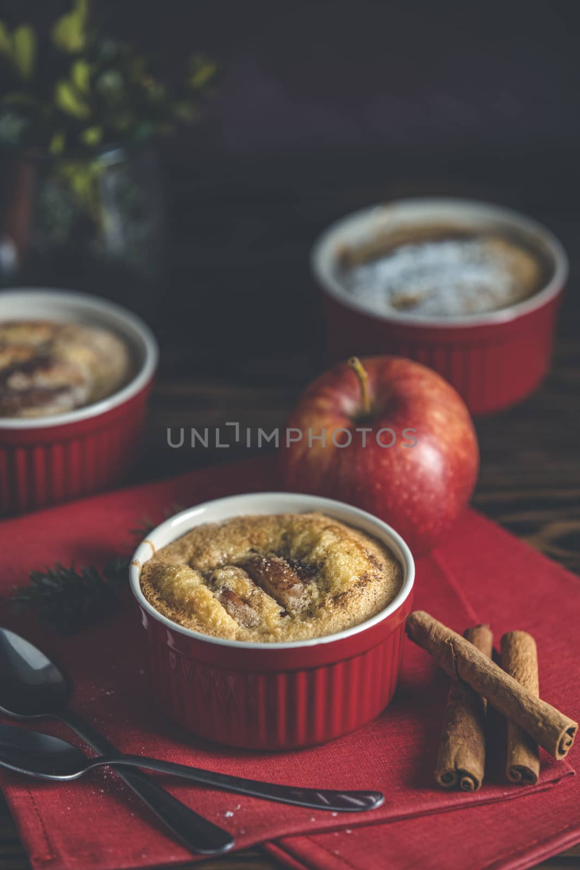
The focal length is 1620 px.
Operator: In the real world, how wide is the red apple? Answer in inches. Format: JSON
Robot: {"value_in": 2.9}
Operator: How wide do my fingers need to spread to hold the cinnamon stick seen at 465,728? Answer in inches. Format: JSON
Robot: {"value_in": 0.5}
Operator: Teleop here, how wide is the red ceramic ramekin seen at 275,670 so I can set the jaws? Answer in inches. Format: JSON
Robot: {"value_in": 3.3}
